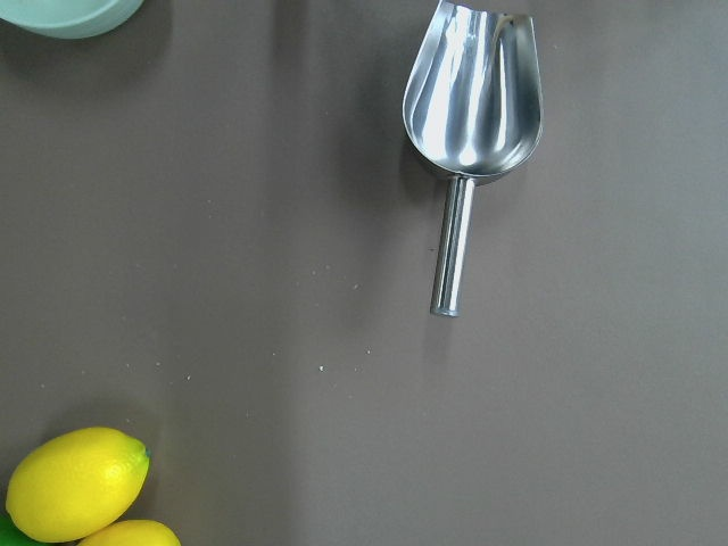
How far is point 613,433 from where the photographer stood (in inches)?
15.62

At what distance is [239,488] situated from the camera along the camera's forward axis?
38.7cm

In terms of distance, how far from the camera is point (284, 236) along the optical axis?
0.397 metres

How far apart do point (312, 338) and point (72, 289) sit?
0.182 meters

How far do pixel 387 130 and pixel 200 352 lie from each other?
0.717ft

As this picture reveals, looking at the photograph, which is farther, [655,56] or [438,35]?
[655,56]

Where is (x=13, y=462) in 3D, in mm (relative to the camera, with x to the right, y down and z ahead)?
(-258, 140, 383)

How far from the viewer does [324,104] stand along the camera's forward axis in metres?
0.402

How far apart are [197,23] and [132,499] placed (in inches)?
13.71

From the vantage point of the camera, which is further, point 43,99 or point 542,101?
point 43,99

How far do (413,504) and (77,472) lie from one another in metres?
0.229

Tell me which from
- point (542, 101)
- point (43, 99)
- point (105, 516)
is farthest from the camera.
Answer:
point (43, 99)

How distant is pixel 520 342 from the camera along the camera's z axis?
0.398 m

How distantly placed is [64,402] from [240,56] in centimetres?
29.0

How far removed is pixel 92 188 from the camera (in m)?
0.394

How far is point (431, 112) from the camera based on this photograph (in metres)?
0.376

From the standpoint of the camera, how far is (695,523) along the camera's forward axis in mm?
396

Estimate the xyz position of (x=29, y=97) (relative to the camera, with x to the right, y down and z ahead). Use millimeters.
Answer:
(-254, -132, 396)

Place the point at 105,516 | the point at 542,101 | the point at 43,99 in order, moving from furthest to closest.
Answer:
the point at 43,99 → the point at 542,101 → the point at 105,516

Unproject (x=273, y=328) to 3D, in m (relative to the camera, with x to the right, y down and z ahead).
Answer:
(-0.069, 0.042, 0.393)

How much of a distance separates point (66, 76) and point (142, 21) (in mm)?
71

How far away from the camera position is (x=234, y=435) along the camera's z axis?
0.389 m
